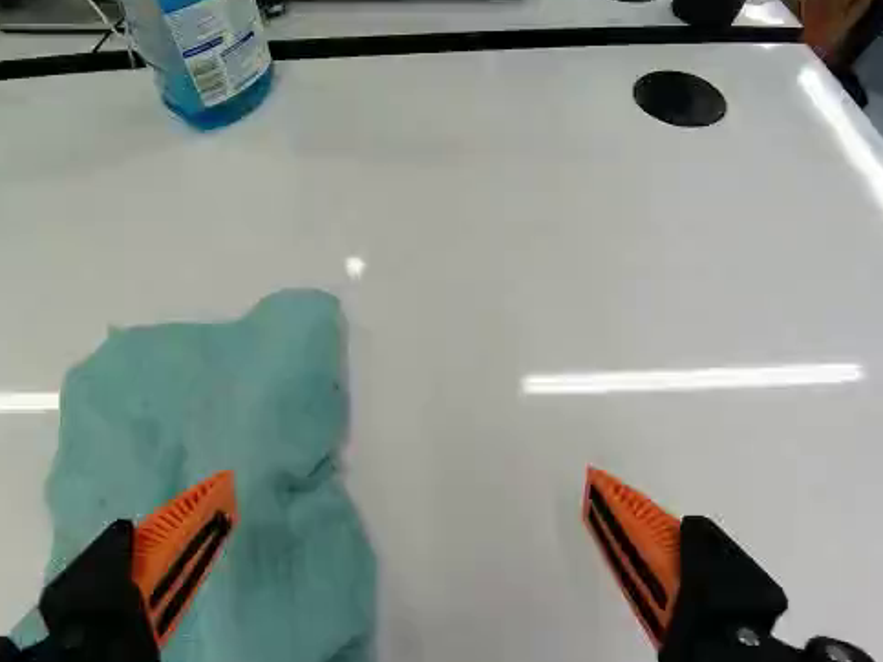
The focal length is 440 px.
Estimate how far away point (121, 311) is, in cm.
32.6
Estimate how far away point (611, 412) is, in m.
0.29
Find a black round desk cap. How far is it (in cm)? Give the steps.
Location: (677, 97)
Edges: (635, 84), (725, 114)
Span in the image = sqrt((725 - 635)^2 + (114 - 84)^2) = 95 px
Actual span ≈ 9.1 cm
Distance = focal length * actual span / span in the image = 440 * 9.1 / 95 = 42.1 cm
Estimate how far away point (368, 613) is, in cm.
22.7
